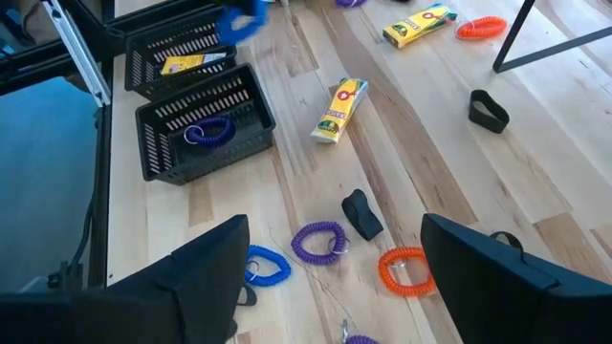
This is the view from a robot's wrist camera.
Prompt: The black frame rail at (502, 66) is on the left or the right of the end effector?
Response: right

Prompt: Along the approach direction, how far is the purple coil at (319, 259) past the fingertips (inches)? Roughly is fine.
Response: 7 inches

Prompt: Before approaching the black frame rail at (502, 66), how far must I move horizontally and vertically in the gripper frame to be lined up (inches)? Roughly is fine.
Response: right: 9 inches, up: 2 inches

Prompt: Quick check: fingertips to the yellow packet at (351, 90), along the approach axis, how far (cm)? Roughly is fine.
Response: 30 centimeters

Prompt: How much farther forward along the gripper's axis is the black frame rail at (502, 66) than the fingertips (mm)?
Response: 319 millimeters

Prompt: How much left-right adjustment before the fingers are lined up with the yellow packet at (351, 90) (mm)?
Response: right: 37 millimeters

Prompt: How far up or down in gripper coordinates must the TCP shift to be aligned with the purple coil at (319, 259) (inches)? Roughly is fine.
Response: down: 5 inches

